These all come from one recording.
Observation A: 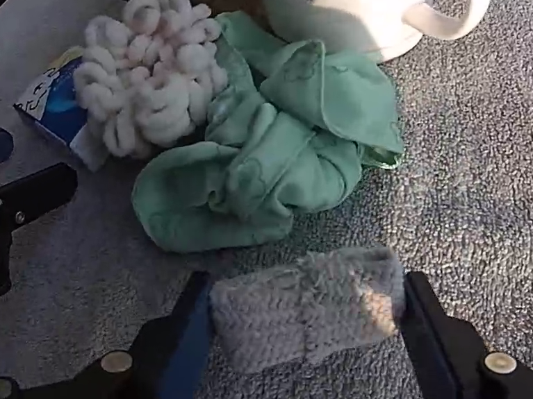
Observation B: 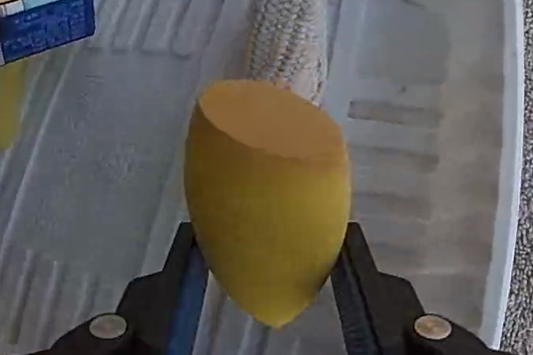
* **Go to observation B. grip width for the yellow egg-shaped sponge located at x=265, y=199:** 3.6 centimeters
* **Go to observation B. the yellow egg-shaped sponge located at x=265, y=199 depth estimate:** 9.5 centimeters
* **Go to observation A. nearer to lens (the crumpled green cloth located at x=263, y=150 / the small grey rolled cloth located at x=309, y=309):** the small grey rolled cloth
